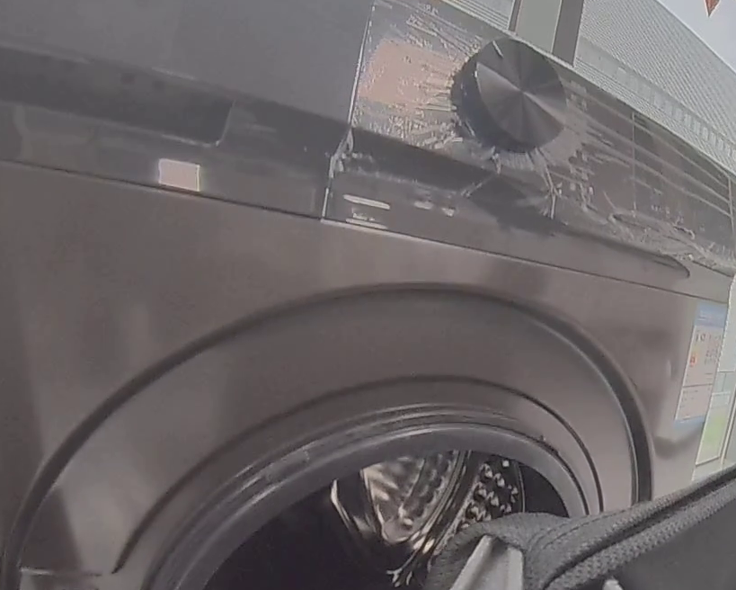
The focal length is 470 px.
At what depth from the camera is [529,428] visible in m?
0.27

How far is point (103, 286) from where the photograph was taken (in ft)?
0.59

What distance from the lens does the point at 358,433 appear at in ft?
0.75

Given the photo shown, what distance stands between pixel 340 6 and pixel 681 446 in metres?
0.41

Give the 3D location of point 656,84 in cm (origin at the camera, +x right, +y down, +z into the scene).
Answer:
(81.1, -63.9, 111.5)

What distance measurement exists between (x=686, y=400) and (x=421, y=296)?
0.896 feet

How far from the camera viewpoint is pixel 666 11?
1.10 m

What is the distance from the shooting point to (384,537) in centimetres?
58.9

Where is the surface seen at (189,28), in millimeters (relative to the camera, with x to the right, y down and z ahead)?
(-73, -98, 166)

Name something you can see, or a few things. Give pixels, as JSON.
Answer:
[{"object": "cloth", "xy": [672, 512]}]

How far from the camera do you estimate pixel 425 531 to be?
1.992ft

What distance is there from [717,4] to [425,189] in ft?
6.10

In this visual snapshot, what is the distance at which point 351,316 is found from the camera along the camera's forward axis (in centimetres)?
22.1

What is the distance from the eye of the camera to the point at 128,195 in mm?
176

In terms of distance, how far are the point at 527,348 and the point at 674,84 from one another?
1.39 meters

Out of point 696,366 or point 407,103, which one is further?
point 696,366

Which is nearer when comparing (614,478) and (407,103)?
(407,103)

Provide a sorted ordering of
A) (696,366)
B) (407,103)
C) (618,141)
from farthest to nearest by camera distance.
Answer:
(696,366) → (618,141) → (407,103)
